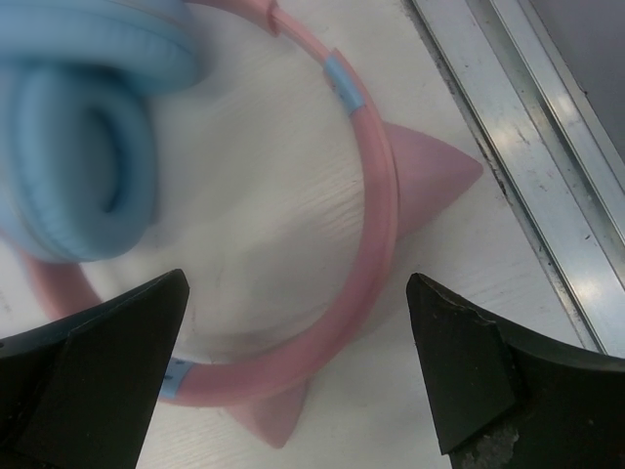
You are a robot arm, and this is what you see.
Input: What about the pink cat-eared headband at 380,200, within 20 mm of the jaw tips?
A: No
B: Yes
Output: A
